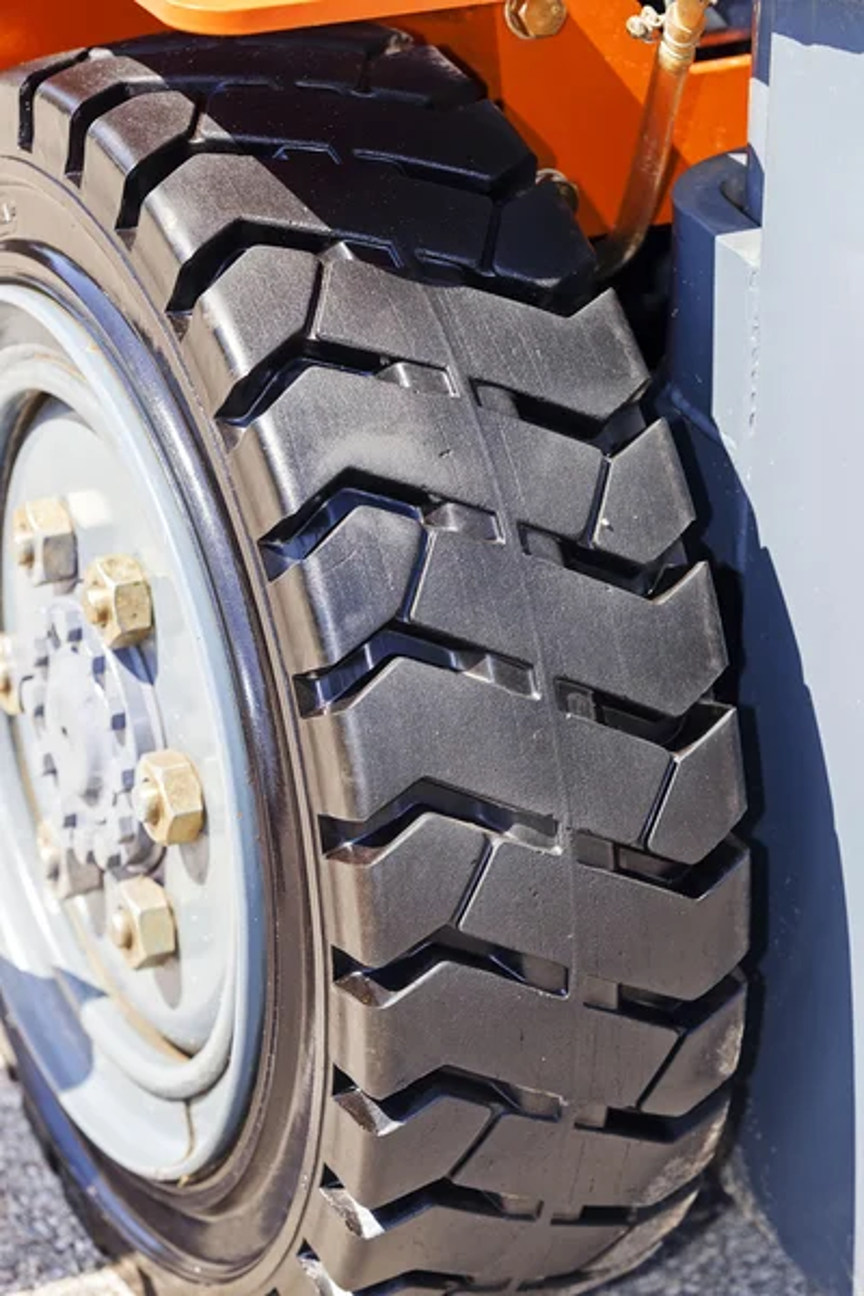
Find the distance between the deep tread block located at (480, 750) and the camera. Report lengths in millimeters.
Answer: 900
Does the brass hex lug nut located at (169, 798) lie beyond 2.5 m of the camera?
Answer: nope
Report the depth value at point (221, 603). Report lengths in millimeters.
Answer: 952
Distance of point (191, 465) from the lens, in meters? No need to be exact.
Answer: 0.95
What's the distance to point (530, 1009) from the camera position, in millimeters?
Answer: 933
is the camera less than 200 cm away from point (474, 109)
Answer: yep
